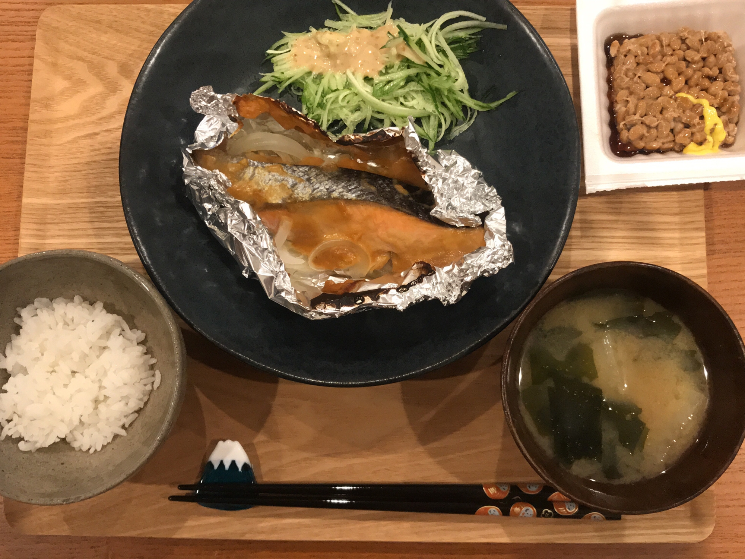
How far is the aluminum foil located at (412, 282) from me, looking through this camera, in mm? 329 mm
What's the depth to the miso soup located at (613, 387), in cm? 32.7 cm
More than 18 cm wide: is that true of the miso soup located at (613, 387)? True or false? false
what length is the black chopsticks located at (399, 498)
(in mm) 226 mm
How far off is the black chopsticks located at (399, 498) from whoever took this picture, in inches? 13.8 in
